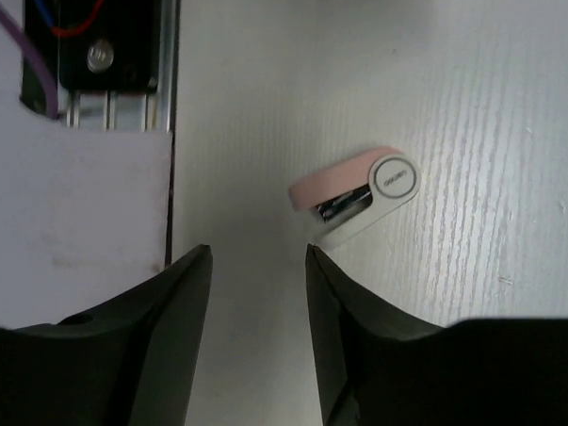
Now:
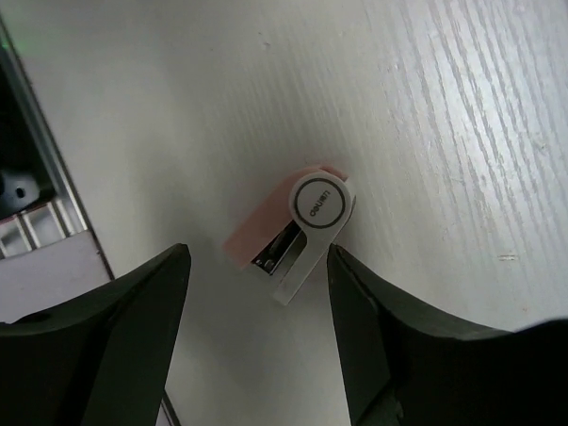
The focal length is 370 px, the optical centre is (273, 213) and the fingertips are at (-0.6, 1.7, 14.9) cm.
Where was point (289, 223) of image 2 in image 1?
[363, 185]
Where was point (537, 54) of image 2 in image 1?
out of view
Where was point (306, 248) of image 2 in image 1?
[369, 208]
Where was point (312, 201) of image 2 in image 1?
[390, 174]
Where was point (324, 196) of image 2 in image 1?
[401, 174]
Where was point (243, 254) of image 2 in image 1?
[306, 200]
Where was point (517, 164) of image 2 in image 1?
[540, 213]
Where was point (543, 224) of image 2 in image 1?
[539, 266]
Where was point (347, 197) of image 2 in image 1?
[417, 181]
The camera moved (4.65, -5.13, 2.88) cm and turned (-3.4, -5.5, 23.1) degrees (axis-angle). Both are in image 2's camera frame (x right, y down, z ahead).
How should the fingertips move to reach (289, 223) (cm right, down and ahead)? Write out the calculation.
Match in image 1: (363, 185)
Lens distortion: small
Without the rotation = (363, 185) rotated by (3.4, 5.5, -23.1) degrees = (378, 121)
Parallax in y = 121 - 223 = -102 px
Pixels from centre = 121 - 213 = -92 px
Depth = (focal length * move down - pixels from centre * move ahead) / parallax = (370 * (-5.13) - (-92) * 2.88) / (-102) = (-1898.1 - (-264.96)) / (-102) = -1633.14 / (-102) = 16.0 cm
Right of the camera = (x - centre x) * depth / focal length = (289 - 273) * 16.0 / 370 = 0.7 cm
Down from the camera = (y - centre y) * depth / focal length = (223 - 213) * 16.0 / 370 = 0.4 cm
Offset = (right, down, depth) - fingertips = (0.7, 0.4, 16.0) - (-0.6, 1.7, 14.9) = (1.3, -1.3, 1.1) cm
Is that point where the fingertips would close? no
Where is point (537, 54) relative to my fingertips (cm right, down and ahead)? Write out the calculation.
Match in image 1: out of view, so can't triangulate
Depth by eye ~ 14.4 cm
Right of the camera ~ 10.4 cm
Down from the camera ~ -6.3 cm
Offset = (right, down, depth) - fingertips = (10.4, -6.3, 14.4) - (-0.6, 1.7, 14.9) = (11.0, -8.0, -0.5) cm
Is that point where the fingertips would close? no
